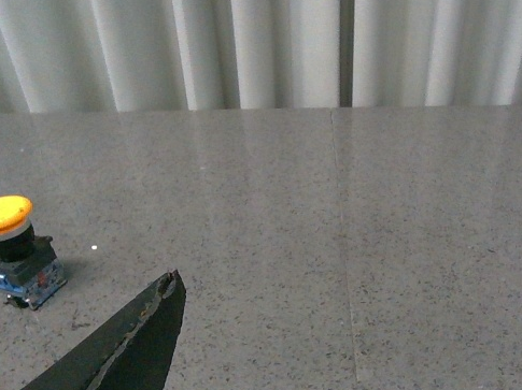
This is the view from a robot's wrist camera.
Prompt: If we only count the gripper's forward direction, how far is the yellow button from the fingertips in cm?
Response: 15.6

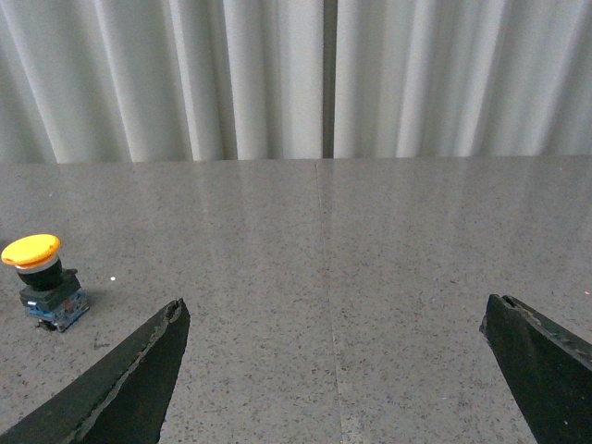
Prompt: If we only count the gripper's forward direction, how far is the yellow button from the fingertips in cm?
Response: 15.4

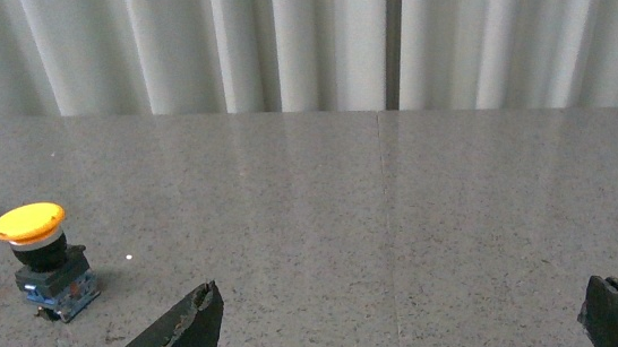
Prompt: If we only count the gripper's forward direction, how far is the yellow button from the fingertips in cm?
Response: 15.4

